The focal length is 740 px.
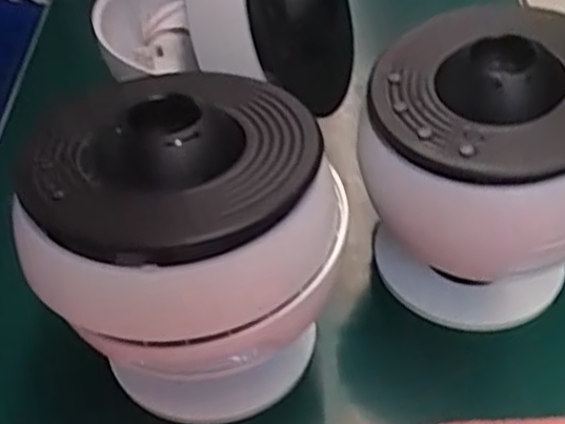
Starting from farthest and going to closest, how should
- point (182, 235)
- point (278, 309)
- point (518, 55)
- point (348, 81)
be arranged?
point (348, 81) > point (518, 55) > point (278, 309) > point (182, 235)

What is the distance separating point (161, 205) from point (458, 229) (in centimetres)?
11.9

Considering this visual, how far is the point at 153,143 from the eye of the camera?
24.3cm

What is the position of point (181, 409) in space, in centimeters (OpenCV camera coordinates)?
(-4.2, 8.2, 30.4)

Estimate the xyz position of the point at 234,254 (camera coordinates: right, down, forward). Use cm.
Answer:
(-1.5, 1.3, 23.3)

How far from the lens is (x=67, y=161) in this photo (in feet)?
0.83

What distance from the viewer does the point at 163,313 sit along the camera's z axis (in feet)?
0.78

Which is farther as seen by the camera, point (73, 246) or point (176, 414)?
point (176, 414)

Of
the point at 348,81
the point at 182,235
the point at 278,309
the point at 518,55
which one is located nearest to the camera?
the point at 182,235

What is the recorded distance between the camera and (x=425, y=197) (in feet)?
0.94

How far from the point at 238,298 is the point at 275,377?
0.259ft

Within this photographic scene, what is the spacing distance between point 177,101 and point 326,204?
0.06 meters

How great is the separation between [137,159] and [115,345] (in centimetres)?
6.4

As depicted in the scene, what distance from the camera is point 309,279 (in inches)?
10.10

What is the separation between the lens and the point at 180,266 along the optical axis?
0.23 meters

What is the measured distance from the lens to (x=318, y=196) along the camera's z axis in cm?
25.6

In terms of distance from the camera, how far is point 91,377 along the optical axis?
0.47 m

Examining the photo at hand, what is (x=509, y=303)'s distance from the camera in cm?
33.5

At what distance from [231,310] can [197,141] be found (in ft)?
0.18

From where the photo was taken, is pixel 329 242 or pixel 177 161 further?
pixel 329 242

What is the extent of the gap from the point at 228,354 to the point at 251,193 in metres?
0.06

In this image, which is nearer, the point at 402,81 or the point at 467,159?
the point at 467,159

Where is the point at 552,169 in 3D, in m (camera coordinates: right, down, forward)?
(0.097, -0.015, 0.263)
